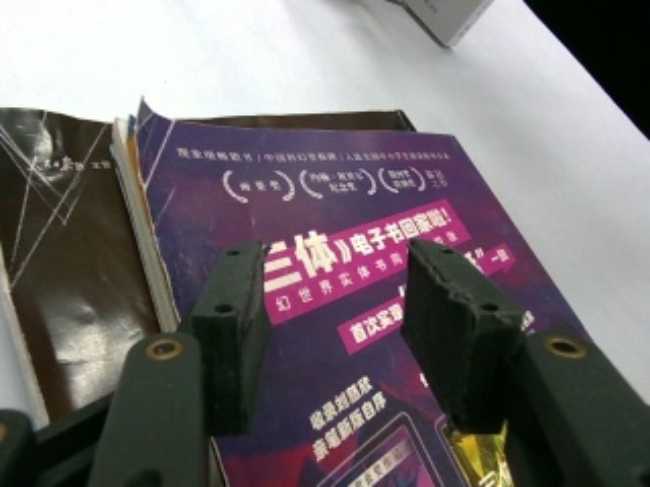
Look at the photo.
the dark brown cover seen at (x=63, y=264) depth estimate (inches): 5
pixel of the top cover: (x=358, y=305)
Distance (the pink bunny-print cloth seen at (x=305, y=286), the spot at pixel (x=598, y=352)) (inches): pink bunny-print cloth not found
